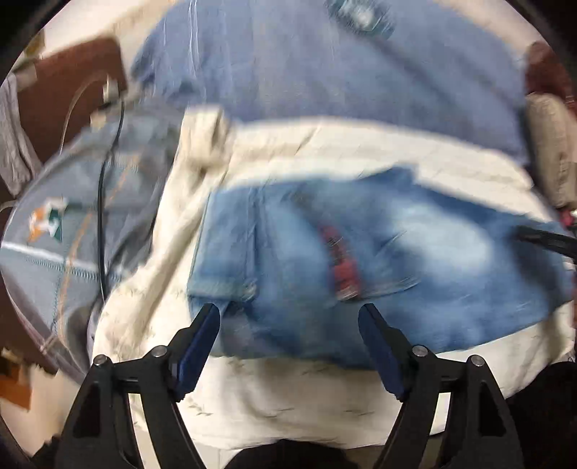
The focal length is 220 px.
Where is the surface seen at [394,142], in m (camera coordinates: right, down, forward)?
(0.218, -0.215, 0.377)

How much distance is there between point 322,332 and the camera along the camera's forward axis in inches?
5.88

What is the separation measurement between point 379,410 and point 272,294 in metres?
0.14

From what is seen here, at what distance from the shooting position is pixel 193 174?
32.1cm

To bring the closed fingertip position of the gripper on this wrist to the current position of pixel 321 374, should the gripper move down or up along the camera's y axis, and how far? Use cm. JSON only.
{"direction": "down", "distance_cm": 7.5}

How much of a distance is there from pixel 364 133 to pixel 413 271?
33.1cm

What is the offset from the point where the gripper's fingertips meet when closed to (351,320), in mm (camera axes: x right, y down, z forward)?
(48, 20, 25)

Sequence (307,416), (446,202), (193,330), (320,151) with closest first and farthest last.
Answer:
(193,330) < (307,416) < (446,202) < (320,151)

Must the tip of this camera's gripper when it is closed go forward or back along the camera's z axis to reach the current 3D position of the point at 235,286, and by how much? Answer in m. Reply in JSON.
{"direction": "forward", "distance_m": 0.031}

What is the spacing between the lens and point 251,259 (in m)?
0.18

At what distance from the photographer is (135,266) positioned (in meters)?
0.22

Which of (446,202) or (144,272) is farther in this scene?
(446,202)

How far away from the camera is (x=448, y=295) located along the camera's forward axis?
0.583 ft

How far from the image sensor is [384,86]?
14.04 inches

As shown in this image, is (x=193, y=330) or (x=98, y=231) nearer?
(x=193, y=330)

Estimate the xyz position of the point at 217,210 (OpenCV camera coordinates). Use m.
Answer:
(-0.068, -0.036, 0.208)

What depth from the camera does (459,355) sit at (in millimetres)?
154

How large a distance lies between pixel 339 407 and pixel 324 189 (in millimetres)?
221

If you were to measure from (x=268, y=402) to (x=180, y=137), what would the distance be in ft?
1.27

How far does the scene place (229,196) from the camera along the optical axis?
21.9cm

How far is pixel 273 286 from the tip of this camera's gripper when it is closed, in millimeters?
36

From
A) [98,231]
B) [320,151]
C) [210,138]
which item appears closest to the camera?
[98,231]

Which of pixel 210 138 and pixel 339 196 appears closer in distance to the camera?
pixel 339 196

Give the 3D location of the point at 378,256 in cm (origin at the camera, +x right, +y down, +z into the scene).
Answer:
(8.6, 0.8, 19.7)

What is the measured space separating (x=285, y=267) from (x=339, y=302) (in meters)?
0.05

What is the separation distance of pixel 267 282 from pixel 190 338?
0.298 ft

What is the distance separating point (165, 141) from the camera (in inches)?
12.83
